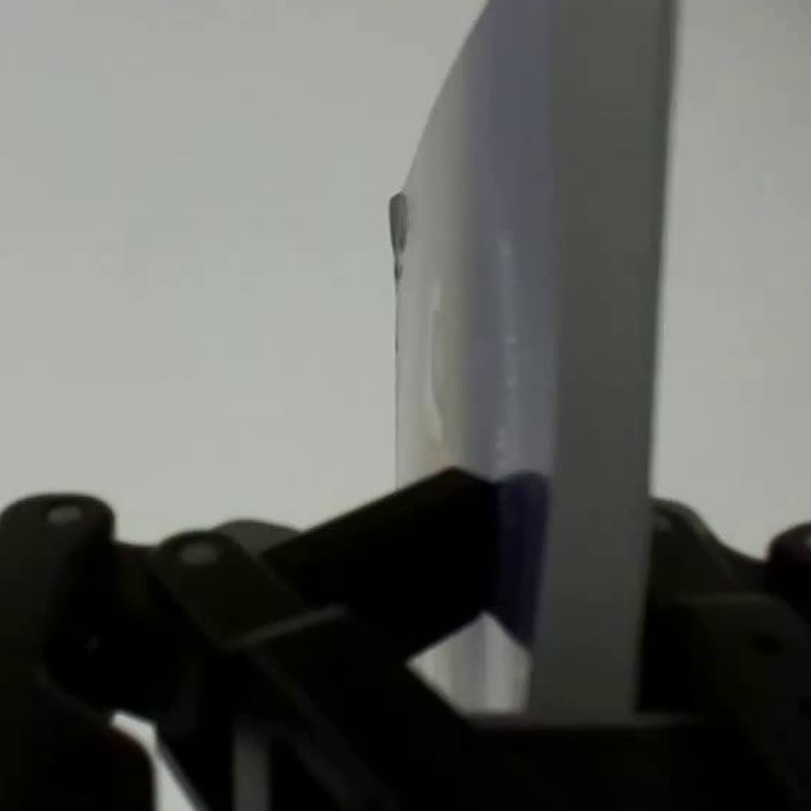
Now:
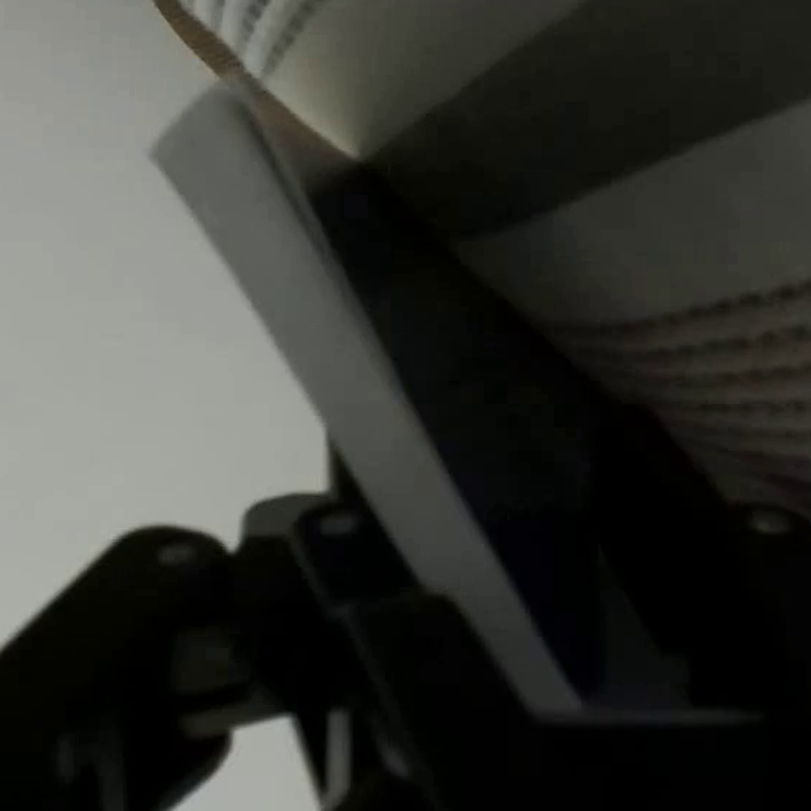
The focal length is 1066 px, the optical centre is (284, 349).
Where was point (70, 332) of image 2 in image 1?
out of view
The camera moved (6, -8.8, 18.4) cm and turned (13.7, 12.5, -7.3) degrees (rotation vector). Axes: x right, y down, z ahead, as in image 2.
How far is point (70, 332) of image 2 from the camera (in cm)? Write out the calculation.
Match in image 1: out of view, so can't triangulate
Depth ≈ 56.5 cm
